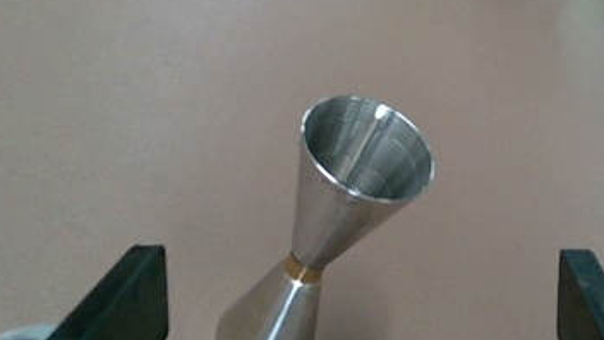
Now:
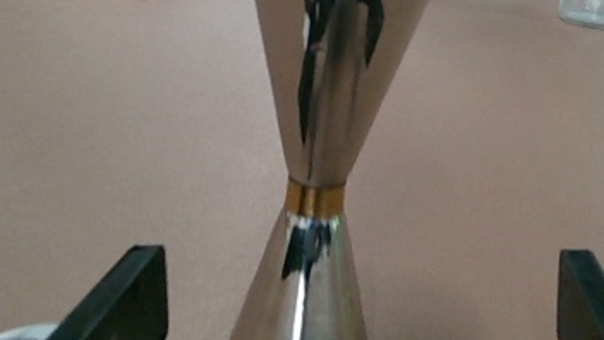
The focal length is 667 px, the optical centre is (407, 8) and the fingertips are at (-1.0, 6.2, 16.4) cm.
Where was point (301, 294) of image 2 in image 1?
[278, 323]
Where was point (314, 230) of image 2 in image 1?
[299, 290]
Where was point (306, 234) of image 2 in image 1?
[293, 288]
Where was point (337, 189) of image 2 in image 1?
[319, 270]
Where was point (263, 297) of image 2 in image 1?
[254, 312]
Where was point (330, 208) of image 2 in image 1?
[313, 278]
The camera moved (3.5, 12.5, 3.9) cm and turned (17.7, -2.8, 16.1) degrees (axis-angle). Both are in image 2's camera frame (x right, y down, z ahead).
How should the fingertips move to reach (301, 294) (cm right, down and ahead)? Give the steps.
In image 1: (278, 323)
Lens distortion: small
With the camera's turn undone = (278, 323) rotated by (-17.7, 2.8, -16.1) degrees = (432, 651)
Disparity in y = 651 − 294 = 357 px
Pixels from centre = 651 − 8 = 643 px
Depth = (focal length × move down − pixels from centre × move ahead) ÷ disparity = (667 × 12.5 − 643 × 3.9) ÷ 357 = (8337.5 − 2507.7) ÷ 357 = 5829.8 ÷ 357 = 16.3 cm
Right of the camera = (x − centre x) × depth ÷ focal length = (301 − 407) × 16.3 ÷ 667 = -2.6 cm
Down from the camera = (y − centre y) × depth ÷ focal length = (294 − 8) × 16.3 ÷ 667 = 7.0 cm
From the fingertips = (right, down, depth) − fingertips = (-2.6, 7.0, 16.3) − (-1.0, 6.2, 16.4) = (-1.6, 0.8, -0.1) cm
Would the fingertips close on that exact spot? yes
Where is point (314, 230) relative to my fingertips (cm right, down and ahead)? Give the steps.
In image 1: (299, 290)
Lens distortion: small
With the camera's turn undone = (299, 290) rotated by (-17.7, 2.8, -16.1) degrees = (445, 596)
Disparity in y = 596 − 230 = 366 px
Pixels from centre = 596 − 8 = 588 px
Depth = (focal length × move down − pixels from centre × move ahead) ÷ disparity = (667 × 12.5 − 588 × 3.9) ÷ 366 = (8337.5 − 2293.2) ÷ 366 = 6044.3 ÷ 366 = 16.5 cm
Right of the camera = (x − centre x) × depth ÷ focal length = (314 − 407) × 16.5 ÷ 667 = -2.3 cm
Down from the camera = (y − centre y) × depth ÷ focal length = (230 − 8) × 16.5 ÷ 667 = 5.5 cm
From the fingertips = (right, down, depth) − fingertips = (-2.3, 5.5, 16.5) − (-1.0, 6.2, 16.4) = (-1.3, -0.7, 0.1) cm
Would the fingertips close on that exact spot? yes
